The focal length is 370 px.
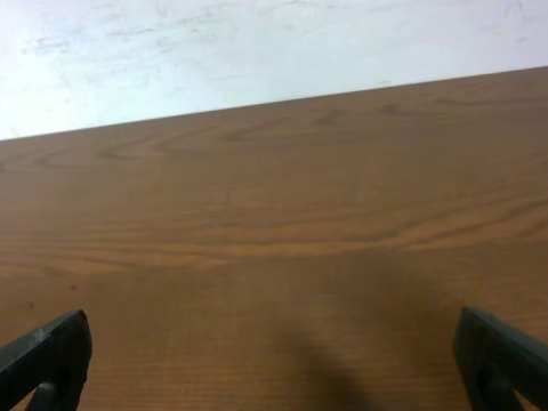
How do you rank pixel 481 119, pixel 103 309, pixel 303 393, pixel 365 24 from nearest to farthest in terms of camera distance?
pixel 303 393 < pixel 103 309 < pixel 481 119 < pixel 365 24

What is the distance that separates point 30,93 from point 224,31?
353mm

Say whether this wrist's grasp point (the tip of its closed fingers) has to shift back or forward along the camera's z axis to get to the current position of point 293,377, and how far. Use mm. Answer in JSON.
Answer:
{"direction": "forward", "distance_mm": 151}

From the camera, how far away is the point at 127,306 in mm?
317

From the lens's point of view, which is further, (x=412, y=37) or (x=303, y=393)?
(x=412, y=37)

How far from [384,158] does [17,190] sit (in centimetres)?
49.5

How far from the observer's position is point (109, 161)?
0.533 meters

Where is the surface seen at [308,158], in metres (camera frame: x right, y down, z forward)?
(0.042, -0.058, 0.456)

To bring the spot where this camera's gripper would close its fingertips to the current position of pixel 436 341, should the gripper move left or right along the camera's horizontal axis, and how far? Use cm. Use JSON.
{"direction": "right", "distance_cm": 11.1}

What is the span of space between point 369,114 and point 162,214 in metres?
0.310

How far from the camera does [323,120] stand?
0.526 meters

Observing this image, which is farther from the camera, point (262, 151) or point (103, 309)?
point (262, 151)

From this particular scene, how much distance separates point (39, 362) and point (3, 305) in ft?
1.117

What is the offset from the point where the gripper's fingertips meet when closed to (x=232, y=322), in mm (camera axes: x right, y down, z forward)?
(-31, 57, 193)

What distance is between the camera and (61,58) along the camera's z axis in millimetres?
577

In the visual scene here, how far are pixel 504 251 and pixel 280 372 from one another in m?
0.203

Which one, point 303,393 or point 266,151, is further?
point 266,151

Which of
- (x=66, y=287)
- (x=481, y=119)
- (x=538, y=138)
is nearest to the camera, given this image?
(x=66, y=287)

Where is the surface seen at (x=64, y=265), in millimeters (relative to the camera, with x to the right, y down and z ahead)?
(-213, 61, 371)

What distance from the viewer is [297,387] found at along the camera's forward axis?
0.241 meters

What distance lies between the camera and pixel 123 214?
1.397ft

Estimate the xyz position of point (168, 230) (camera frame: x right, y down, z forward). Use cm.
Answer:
(-11.2, 2.6, 39.0)

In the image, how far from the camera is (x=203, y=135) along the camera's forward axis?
551mm

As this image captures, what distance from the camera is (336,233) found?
34.6 centimetres

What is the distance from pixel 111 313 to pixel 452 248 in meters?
0.293

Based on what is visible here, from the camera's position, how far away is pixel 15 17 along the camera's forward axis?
54.3 cm

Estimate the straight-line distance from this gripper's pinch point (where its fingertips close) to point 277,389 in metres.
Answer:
0.170
